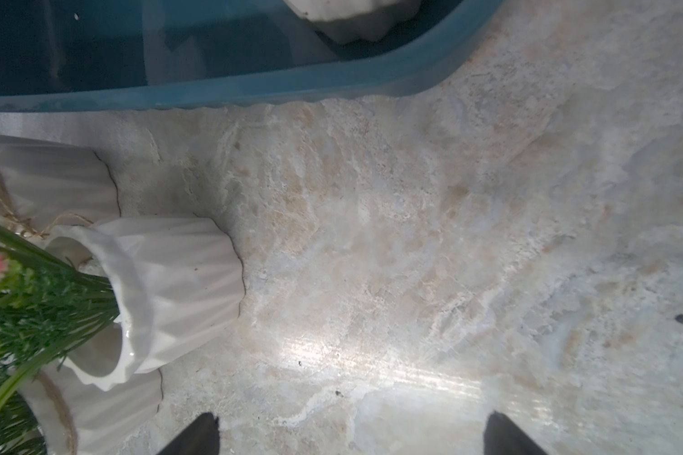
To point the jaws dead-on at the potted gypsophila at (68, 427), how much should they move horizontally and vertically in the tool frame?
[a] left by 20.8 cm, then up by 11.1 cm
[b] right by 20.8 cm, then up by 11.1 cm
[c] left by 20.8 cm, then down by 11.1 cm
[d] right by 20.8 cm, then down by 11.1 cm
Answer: c
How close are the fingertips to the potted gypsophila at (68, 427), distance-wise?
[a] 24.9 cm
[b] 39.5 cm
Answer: a
